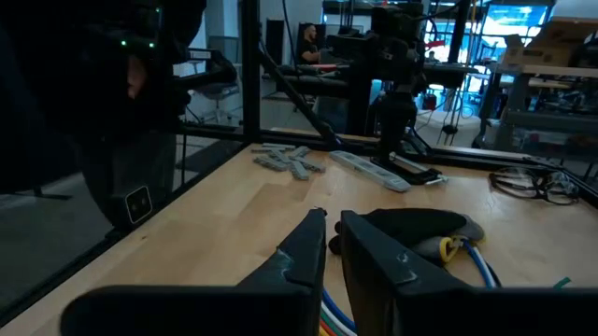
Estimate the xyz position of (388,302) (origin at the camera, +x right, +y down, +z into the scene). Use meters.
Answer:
(0.018, 0.029, 0.065)

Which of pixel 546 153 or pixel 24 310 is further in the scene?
pixel 546 153

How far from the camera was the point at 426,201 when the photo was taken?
1.785ft

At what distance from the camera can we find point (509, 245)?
42.6 centimetres

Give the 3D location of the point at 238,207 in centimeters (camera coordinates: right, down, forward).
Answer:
(-10.2, 6.0, 48.9)

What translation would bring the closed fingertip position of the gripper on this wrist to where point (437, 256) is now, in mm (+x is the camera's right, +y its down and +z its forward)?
(150, 84, 252)

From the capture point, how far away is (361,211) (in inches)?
19.53

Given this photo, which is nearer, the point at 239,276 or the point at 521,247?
the point at 239,276

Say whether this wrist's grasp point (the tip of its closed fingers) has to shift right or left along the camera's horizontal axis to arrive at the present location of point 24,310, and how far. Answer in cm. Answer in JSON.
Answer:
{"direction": "left", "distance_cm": 27.3}

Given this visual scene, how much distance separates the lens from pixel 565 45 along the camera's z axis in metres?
1.978

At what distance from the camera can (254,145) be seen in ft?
2.586

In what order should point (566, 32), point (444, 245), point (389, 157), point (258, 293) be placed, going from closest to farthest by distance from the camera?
point (258, 293) < point (444, 245) < point (389, 157) < point (566, 32)

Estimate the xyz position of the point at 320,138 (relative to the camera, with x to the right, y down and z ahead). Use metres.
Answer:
(0.046, -0.083, 0.810)

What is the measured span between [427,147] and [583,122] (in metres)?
2.138

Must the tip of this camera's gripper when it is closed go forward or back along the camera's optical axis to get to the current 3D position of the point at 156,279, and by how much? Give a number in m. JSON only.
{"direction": "forward", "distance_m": 0.223}

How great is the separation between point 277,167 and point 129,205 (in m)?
0.301

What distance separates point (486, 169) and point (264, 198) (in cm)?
53.0

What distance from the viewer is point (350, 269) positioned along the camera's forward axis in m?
0.092

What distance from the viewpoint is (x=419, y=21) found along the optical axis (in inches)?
22.18

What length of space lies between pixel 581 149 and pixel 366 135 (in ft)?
7.205

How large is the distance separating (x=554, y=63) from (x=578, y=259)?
7.371 ft

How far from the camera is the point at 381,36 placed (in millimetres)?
546

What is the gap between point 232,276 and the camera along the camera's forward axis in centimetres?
34.3

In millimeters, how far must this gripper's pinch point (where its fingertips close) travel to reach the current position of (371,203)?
428

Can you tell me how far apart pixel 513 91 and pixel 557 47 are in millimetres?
347

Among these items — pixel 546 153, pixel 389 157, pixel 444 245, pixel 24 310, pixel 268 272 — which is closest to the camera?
pixel 268 272
